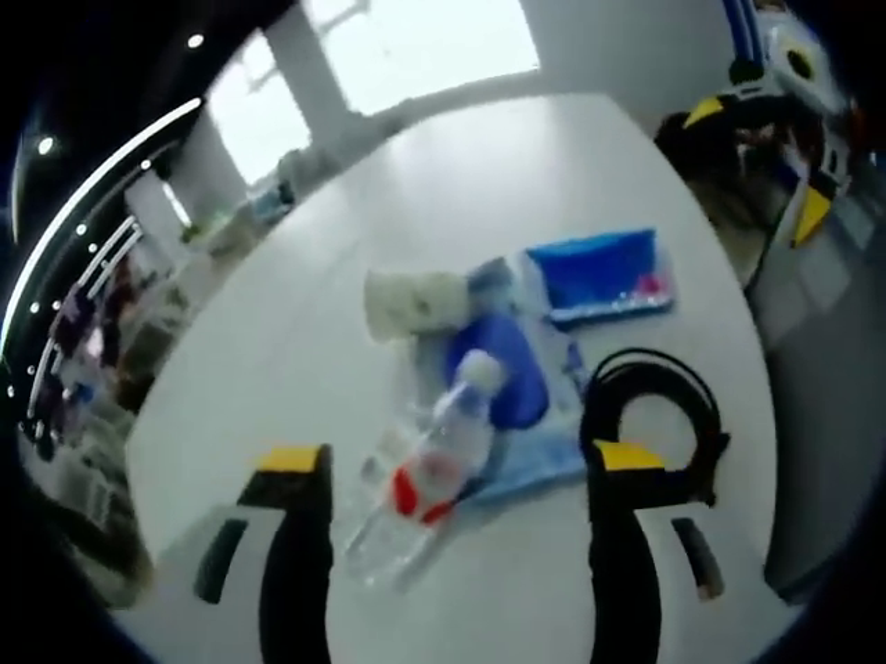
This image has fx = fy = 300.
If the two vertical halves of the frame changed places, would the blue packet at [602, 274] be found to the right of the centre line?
No.
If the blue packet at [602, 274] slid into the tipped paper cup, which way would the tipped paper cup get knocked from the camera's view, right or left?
Left.
